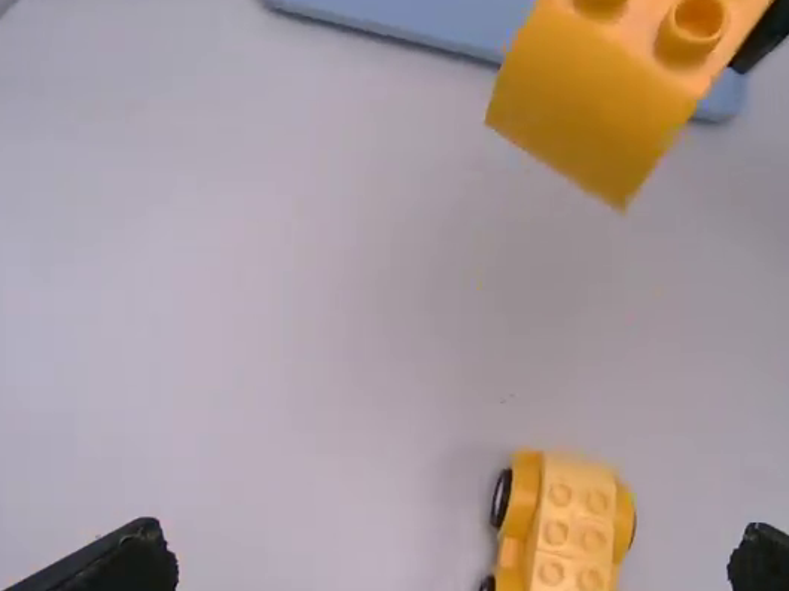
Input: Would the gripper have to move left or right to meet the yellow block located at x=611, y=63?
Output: right
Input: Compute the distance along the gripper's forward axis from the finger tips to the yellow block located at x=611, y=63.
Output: 33 millimeters
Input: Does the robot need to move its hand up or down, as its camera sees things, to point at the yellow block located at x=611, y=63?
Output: up
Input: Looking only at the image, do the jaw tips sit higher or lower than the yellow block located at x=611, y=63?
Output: lower
